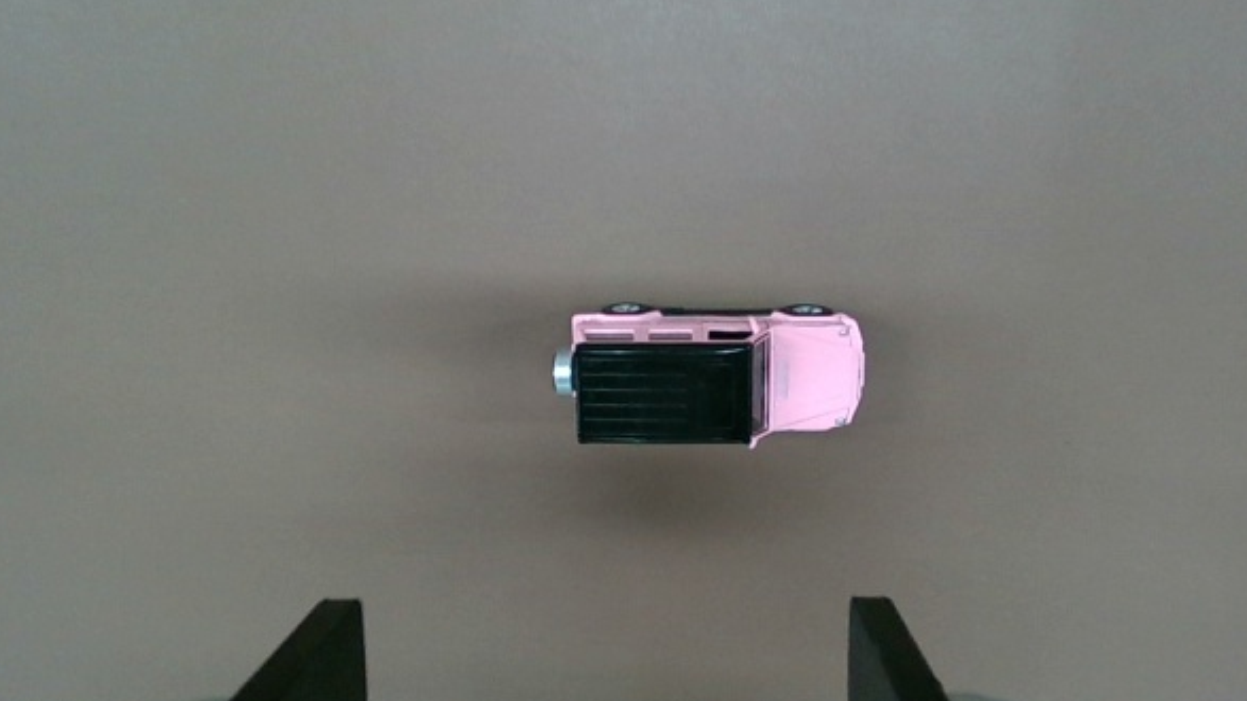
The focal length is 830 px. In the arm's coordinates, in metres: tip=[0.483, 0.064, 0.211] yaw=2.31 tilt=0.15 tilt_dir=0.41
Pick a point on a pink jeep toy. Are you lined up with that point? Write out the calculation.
Pink jeep toy: at (712, 374)
Going straight down, the gripper lands at: (655, 358)
Offset right in the image ≈ 0.022 m
Offset up in the image ≈ -0.007 m
Image right, in the arm's axes = (cos(yaw), sin(yaw)) = (cos(2.31), sin(2.31)) = (-0.674, 0.739)
Image up, in the arm's axes = (-sin(yaw), cos(yaw)) = (-0.739, -0.674)
Move = offset right * image right + offset up * image up = 0.022 * (-0.674, 0.739) + (-0.007) * (-0.739, -0.674) = (-0.010, 0.021) m
New position = tip + move = (0.483, 0.064) + (-0.010, 0.021) = (0.473, 0.085) m
Distance to move = sqrt((-0.010)^2 + 0.021^2) = 0.023 m
Lined up (within 0.02 m)? 0.023 >= 0.02, so no
